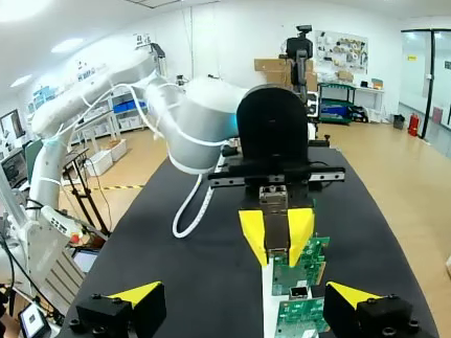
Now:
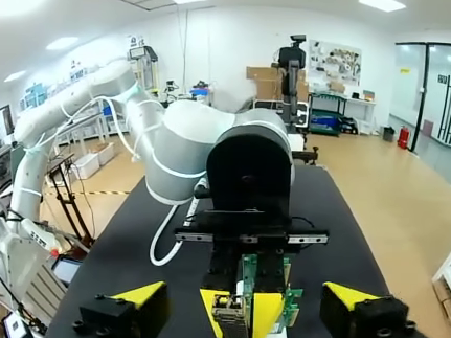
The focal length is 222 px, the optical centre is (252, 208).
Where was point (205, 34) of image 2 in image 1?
[211, 28]
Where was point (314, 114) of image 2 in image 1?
[324, 104]
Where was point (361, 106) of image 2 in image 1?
[370, 94]
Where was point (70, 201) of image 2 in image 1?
[86, 195]
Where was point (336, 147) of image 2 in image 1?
[347, 135]
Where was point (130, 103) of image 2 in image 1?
[150, 87]
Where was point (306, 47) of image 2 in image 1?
[312, 37]
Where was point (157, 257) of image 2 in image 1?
[179, 230]
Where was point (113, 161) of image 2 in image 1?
[126, 158]
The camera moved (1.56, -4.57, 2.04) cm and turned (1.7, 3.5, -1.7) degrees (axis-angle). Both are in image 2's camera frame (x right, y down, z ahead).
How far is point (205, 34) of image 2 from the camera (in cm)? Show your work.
In image 1: (211, 28)
Lens distortion: too large to triangulate
Depth: about 304.8 cm
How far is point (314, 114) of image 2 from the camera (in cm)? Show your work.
In image 1: (324, 104)
Lens distortion: too large to triangulate
Depth: about 374.9 cm
